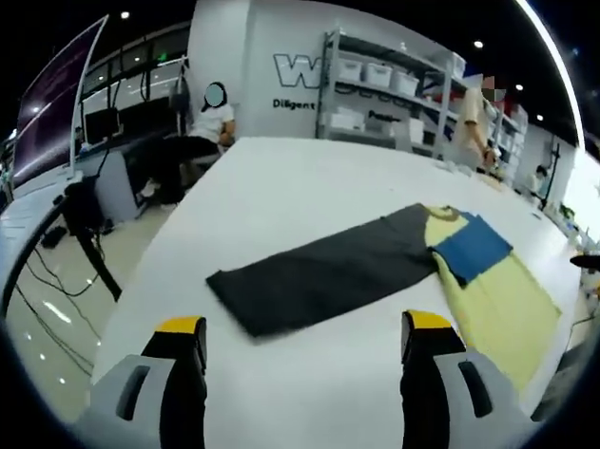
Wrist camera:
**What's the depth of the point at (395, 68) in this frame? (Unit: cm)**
about 198.7 centimeters

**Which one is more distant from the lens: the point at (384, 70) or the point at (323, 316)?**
the point at (384, 70)

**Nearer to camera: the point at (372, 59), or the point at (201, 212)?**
the point at (201, 212)

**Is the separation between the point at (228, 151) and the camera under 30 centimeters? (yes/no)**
no

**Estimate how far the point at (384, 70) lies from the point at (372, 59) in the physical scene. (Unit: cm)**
about 74.9 centimeters

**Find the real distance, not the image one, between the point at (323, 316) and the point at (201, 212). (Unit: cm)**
about 26.9 centimeters

